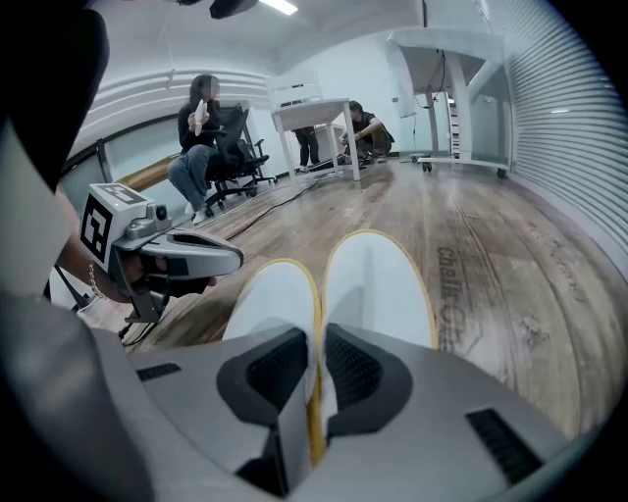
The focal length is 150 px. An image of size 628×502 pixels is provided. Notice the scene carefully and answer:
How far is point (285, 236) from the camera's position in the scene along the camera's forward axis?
1.071 feet

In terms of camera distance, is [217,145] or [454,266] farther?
[217,145]

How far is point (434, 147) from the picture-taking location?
1.08 metres

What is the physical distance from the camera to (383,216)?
304mm

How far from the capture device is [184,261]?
0.11 m

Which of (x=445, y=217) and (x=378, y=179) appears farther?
(x=378, y=179)

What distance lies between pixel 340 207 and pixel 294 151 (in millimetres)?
3453

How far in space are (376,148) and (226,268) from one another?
2.06 meters

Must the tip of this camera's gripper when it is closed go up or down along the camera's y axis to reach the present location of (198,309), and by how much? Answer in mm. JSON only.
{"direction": "down", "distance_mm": 34}

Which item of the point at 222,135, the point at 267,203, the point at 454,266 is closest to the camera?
the point at 454,266

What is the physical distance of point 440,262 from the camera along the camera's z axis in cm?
16.1

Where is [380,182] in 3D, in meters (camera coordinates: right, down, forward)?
(0.275, -0.311, 0.588)

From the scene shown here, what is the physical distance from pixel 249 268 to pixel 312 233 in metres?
0.14

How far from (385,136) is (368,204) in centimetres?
178.3

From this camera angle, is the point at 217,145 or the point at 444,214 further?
the point at 217,145

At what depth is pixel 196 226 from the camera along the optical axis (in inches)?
33.04

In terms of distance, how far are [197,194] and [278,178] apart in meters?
2.35

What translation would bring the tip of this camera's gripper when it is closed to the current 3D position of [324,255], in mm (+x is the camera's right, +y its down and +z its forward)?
(17, -50, 126)

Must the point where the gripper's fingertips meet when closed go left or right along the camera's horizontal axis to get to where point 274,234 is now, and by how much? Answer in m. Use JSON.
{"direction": "left", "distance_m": 0.100}

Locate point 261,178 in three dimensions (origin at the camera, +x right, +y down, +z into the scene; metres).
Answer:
(-0.889, -1.177, 2.110)

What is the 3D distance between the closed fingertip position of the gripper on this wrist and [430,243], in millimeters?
211

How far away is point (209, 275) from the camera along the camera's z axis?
0.420ft

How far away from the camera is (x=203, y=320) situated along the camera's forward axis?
0.548ft

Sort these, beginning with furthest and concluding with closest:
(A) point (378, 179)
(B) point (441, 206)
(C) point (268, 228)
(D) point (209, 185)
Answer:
(D) point (209, 185) > (A) point (378, 179) > (C) point (268, 228) > (B) point (441, 206)

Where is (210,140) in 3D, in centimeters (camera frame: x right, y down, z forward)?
(-85.8, -90.2, 85.6)

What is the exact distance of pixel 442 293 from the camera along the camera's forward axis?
5.01 inches

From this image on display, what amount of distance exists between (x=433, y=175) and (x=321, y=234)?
28.68 inches
